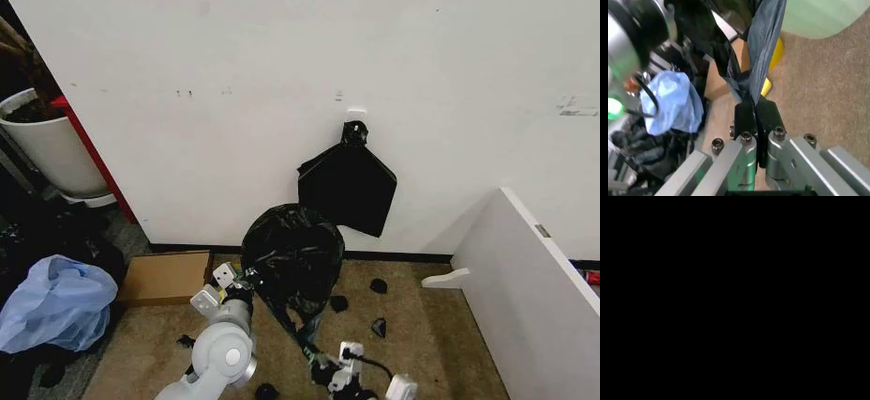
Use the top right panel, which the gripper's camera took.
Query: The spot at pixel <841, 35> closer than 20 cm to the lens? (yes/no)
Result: No.
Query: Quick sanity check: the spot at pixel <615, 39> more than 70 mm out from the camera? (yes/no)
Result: Yes.
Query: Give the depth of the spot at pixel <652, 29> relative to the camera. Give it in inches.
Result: The depth is 6.4 in.
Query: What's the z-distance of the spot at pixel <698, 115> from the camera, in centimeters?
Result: Estimated at 76.2 cm.
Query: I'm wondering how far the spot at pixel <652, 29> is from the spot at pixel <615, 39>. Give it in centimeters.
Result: 3.7 cm
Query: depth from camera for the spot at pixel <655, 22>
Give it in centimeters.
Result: 16.7 cm or so.
